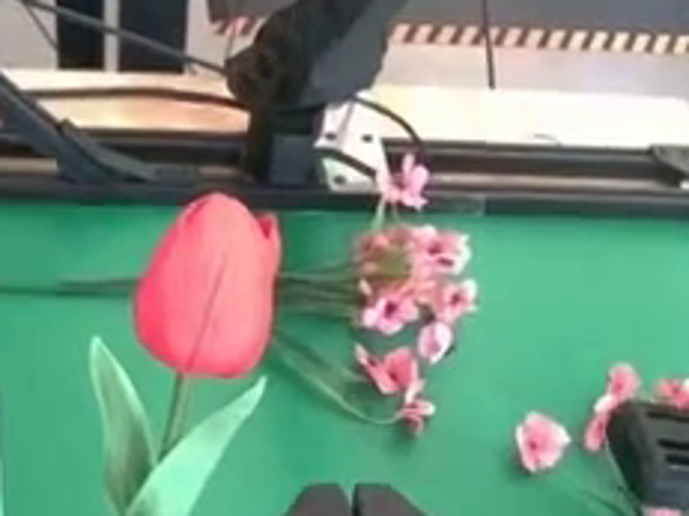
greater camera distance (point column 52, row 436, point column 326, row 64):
Point column 326, row 64.
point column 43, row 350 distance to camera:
61 centimeters.
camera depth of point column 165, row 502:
26 centimeters.
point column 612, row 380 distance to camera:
66 centimeters.
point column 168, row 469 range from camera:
26 centimeters.
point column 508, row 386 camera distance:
65 centimeters.
